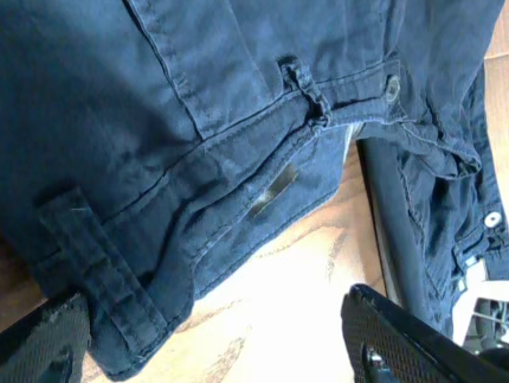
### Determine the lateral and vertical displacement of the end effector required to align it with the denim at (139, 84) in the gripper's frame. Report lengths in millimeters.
Left by 24 mm / up by 43 mm.

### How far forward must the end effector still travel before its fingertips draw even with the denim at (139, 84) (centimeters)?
About 5.0 cm.

